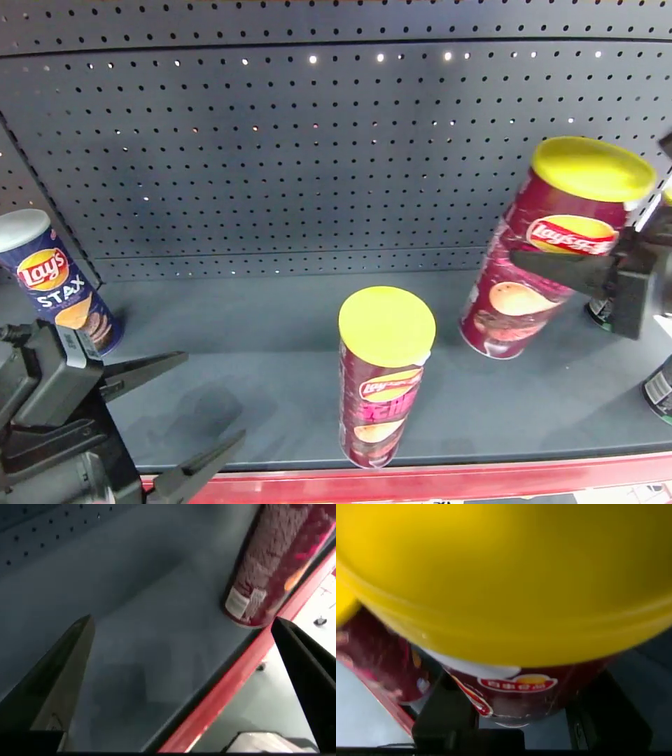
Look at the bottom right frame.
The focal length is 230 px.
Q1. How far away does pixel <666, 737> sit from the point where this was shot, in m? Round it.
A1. 0.30 metres

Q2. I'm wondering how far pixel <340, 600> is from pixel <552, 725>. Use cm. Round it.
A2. 27 centimetres

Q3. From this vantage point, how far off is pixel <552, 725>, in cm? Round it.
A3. 30 centimetres

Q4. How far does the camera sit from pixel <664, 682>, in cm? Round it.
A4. 34 centimetres

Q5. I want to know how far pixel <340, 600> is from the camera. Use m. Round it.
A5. 0.14 metres

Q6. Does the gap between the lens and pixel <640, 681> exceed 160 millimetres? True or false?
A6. true

